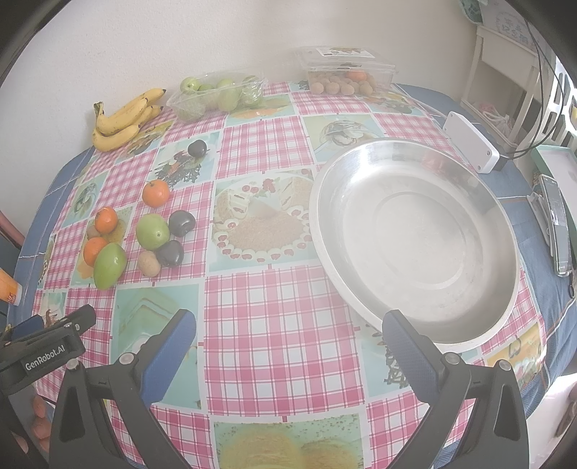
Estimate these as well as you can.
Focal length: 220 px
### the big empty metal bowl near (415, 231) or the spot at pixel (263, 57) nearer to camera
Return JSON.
{"estimate": "big empty metal bowl near (415, 231)"}

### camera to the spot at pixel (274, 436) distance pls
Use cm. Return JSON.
{"estimate_cm": 12.4}

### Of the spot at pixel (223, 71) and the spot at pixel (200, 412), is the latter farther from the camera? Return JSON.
{"estimate": false}

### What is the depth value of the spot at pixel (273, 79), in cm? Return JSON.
{"estimate_cm": 40.2}

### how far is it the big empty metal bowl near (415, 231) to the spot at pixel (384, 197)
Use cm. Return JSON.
{"estimate_cm": 5.1}

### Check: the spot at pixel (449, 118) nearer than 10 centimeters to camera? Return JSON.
{"estimate": false}

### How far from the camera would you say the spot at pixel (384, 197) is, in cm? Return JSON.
{"estimate_cm": 22.1}

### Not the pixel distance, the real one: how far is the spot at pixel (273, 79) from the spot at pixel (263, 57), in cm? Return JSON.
{"estimate_cm": 6.3}

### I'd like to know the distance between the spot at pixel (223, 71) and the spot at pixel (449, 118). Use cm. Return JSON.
{"estimate_cm": 46.5}

